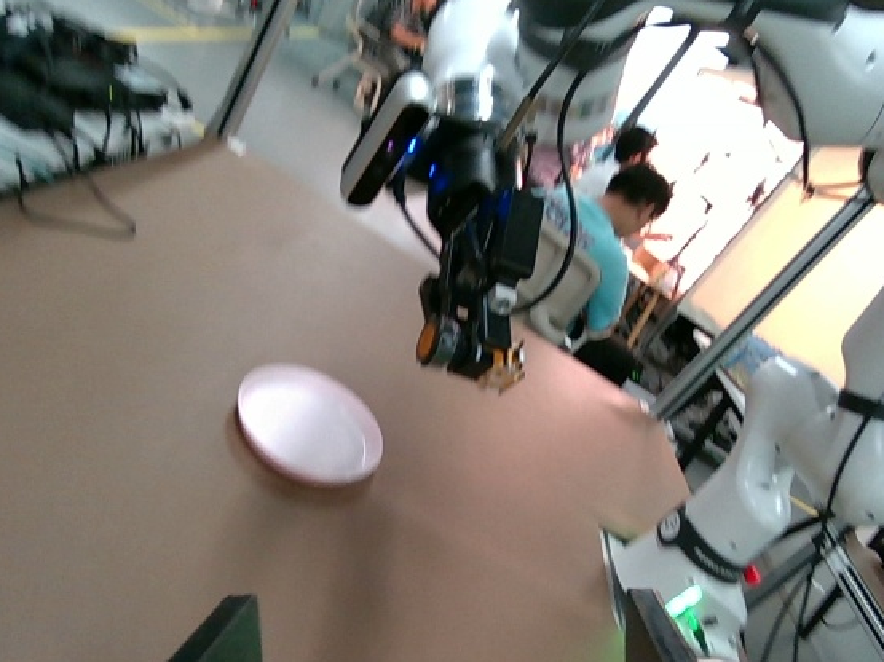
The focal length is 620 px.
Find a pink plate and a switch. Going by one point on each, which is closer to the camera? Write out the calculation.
Pink plate: at (308, 428), depth ~ 77.0 cm
Switch: at (444, 340), depth ~ 48.7 cm
Compare the depths: 48.7 < 77.0
Answer: switch
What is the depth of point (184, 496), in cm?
59.9
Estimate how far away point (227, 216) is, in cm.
109.6
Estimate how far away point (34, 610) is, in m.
0.45
